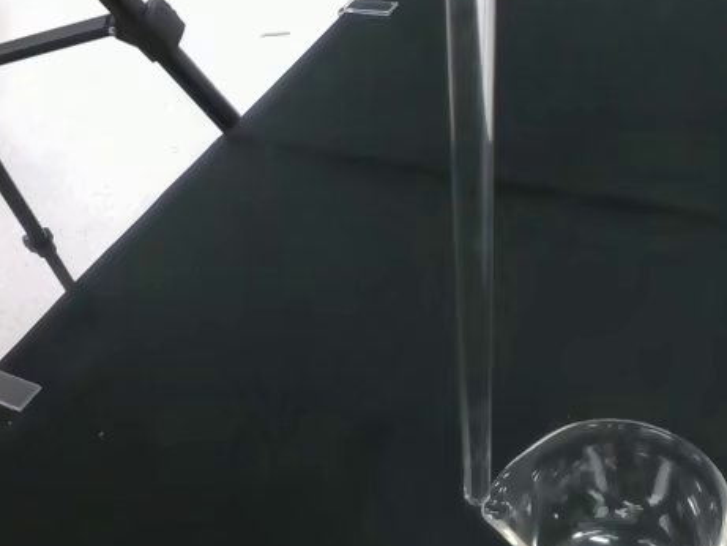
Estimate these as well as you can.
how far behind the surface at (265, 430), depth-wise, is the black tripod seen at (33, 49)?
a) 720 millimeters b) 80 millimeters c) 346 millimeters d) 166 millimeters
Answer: d)
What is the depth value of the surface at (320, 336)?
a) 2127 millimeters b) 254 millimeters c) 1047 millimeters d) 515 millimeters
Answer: d)
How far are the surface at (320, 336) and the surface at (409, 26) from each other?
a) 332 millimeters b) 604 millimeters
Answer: a)
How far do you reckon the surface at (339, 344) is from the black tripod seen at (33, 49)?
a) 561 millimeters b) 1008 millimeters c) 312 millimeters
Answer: c)
